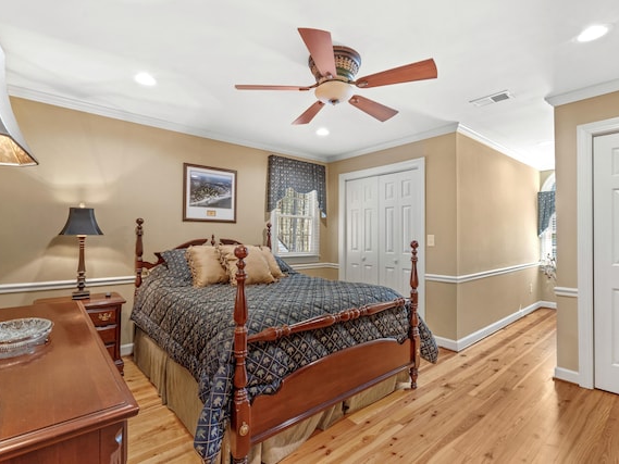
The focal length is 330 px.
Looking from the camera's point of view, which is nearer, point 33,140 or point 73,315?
point 73,315

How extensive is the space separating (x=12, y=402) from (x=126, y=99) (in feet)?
9.51

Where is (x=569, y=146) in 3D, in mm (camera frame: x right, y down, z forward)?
(2259, -747, 2793)

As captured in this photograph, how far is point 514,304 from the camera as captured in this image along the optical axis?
4637 millimetres

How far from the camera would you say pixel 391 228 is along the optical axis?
4227 mm

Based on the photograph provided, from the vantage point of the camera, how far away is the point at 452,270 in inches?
141

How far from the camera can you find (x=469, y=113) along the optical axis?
322cm

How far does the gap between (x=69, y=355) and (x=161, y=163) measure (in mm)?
2874

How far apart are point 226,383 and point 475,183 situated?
3509 millimetres

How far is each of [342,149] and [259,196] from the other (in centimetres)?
134

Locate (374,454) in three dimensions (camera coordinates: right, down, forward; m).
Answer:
(0.38, 1.28, 1.87)

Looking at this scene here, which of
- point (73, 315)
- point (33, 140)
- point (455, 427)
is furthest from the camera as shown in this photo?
point (33, 140)

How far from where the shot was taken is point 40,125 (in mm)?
2878

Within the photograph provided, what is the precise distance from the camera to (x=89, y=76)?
257 centimetres

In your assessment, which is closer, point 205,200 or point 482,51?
point 482,51

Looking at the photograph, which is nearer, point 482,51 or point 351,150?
point 482,51

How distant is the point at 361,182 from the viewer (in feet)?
15.2

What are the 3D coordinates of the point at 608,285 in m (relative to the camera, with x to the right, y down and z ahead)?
(2.43, 0.43, 2.60)

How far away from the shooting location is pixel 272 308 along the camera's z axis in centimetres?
197

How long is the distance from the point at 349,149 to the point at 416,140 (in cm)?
98

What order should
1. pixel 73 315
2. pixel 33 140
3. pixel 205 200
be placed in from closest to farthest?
pixel 73 315, pixel 33 140, pixel 205 200

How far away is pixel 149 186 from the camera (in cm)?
347

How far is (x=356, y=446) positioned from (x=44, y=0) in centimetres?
303
